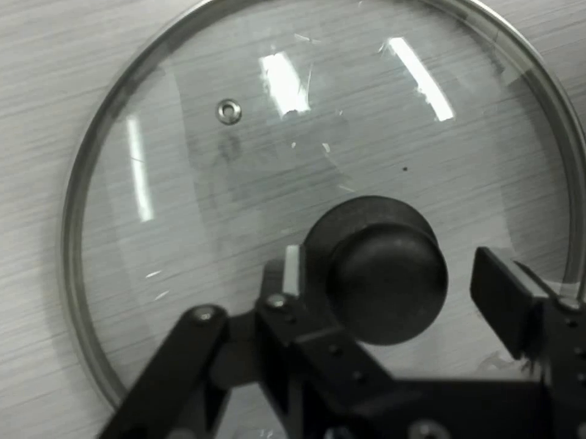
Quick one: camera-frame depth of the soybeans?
I can't tell, because I don't see any soybeans.
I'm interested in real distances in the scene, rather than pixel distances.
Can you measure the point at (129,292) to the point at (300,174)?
9.5 centimetres
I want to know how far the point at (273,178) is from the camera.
20.8 centimetres
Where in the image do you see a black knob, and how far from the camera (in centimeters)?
(388,286), 16.0 centimetres
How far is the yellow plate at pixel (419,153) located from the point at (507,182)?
I can't see the yellow plate here.
